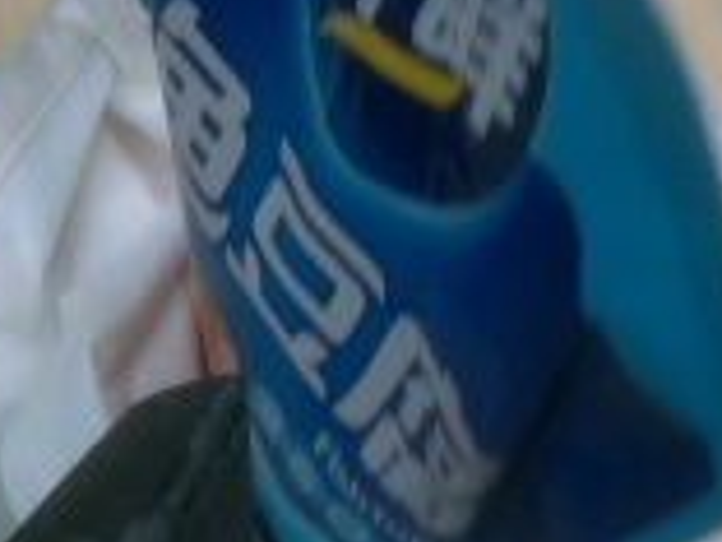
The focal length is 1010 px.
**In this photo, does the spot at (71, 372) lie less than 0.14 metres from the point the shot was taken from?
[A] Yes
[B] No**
B

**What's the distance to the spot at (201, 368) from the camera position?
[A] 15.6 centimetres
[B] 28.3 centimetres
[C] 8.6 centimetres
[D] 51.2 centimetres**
B

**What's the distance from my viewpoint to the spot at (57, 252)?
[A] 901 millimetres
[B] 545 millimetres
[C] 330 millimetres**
C

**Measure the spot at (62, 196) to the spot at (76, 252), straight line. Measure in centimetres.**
1.9 centimetres

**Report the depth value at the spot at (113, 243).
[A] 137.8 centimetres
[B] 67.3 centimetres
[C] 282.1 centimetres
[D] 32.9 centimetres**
D

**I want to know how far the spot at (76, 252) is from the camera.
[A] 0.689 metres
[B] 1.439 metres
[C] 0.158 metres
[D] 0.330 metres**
D

